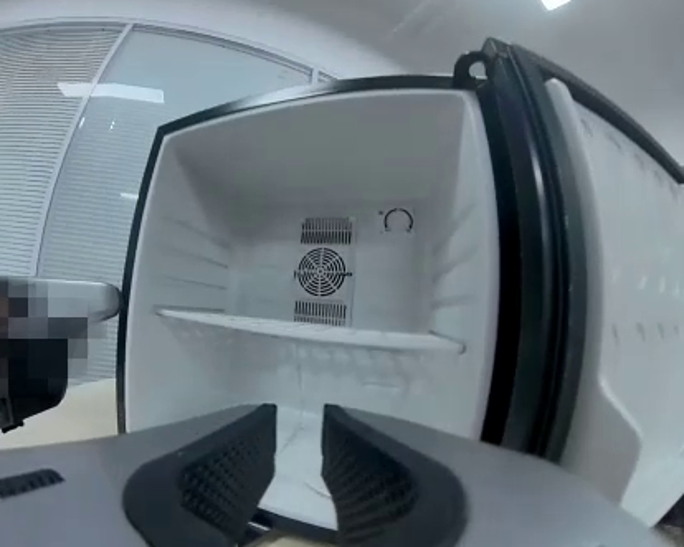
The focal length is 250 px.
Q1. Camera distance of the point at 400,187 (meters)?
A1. 0.368 meters

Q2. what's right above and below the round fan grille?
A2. there's a set of slotted vents above it and another below it.

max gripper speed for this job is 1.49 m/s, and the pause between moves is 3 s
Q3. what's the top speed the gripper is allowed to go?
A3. the gripper can go up to 1.49 m/s.

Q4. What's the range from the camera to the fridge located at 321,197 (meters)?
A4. 0.424 meters

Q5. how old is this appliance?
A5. can't tell from the photo

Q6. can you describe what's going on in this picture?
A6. a small fridge with a white interior and dark edges stands open in front of a gripper with two dark textured jaws. there's a shelf inside with nothing on it, and a round fan grille on the back wall. behind it on the left are glass panels with blinds.

